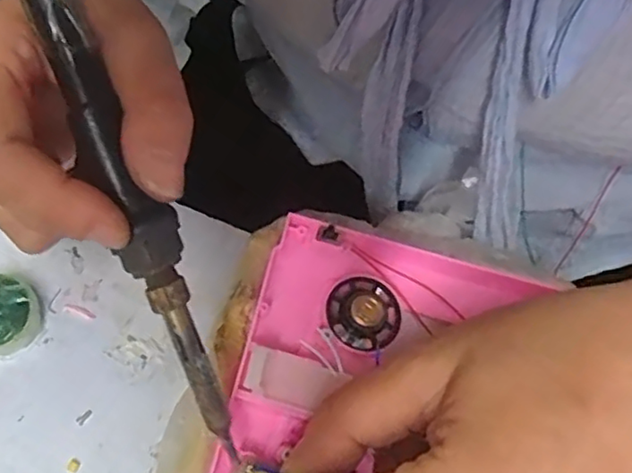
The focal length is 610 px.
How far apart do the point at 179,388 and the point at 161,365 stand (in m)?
0.013

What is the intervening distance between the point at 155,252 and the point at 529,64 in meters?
0.140

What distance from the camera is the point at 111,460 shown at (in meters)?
0.245

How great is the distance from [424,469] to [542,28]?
142 mm

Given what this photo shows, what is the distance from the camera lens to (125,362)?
261 millimetres

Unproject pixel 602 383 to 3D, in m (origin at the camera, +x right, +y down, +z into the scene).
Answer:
(0.065, 0.033, 0.159)

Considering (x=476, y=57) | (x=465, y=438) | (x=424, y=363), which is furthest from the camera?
(x=476, y=57)

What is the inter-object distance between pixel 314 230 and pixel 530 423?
11.3cm

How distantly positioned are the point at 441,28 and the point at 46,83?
146 mm

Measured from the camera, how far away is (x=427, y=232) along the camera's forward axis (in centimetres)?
28.0

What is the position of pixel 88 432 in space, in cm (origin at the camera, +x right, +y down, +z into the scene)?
(-9.4, 8.1, 24.7)

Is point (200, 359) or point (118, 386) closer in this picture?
point (200, 359)

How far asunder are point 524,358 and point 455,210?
0.130 m

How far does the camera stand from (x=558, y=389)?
15.7 cm

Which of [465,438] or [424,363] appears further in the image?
[424,363]

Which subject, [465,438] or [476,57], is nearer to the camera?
[465,438]

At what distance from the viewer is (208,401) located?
19.0 cm

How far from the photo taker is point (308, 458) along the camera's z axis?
0.635 ft

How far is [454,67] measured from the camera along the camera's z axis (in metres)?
0.246

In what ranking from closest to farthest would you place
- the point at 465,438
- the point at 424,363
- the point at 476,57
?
the point at 465,438
the point at 424,363
the point at 476,57

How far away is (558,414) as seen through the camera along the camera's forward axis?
153 mm

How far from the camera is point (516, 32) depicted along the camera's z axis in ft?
0.695

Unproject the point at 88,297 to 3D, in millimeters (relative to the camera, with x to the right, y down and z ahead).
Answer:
(-104, 28, 269)
